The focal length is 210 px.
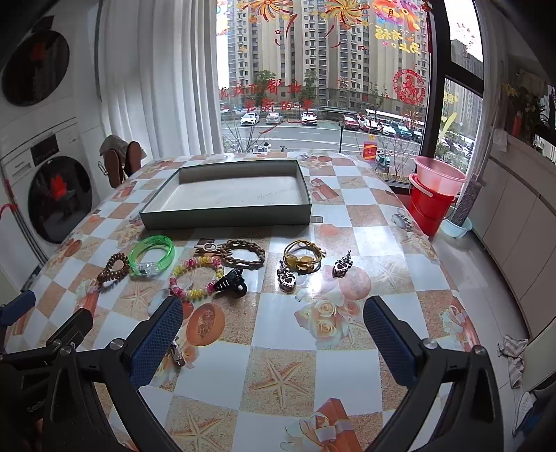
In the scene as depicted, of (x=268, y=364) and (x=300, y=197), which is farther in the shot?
(x=300, y=197)

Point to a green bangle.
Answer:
(151, 251)

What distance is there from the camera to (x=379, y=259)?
0.260m

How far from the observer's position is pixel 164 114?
3.194ft

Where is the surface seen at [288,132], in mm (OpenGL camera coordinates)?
(107, 671, -1251)

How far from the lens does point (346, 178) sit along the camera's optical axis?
456 millimetres

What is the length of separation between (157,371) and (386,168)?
1.590m

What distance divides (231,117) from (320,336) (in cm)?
138.0

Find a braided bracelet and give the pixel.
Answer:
(243, 253)

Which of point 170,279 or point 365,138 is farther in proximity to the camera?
point 365,138

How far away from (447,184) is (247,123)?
1278 mm

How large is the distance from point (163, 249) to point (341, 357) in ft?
0.922

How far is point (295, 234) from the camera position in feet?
1.035

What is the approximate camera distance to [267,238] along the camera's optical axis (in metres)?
0.310

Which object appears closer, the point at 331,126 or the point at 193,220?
the point at 193,220

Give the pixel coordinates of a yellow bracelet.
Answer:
[301,256]

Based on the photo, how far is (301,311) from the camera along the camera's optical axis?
215 mm

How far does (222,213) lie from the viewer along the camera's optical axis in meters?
0.316

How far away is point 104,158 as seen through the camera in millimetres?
878

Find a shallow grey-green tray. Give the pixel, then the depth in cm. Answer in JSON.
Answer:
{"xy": [226, 219], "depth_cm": 32.5}

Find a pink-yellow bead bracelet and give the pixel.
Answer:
(195, 277)

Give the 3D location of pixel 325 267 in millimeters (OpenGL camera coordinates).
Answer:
(66, -38, -260)
